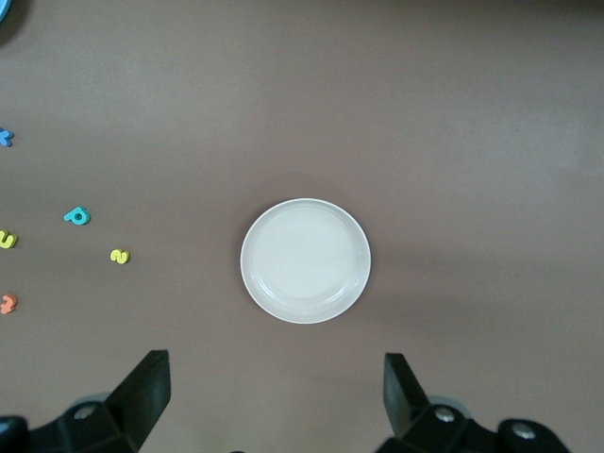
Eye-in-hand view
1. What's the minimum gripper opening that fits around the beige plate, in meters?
0.201m
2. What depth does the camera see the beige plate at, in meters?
0.575m
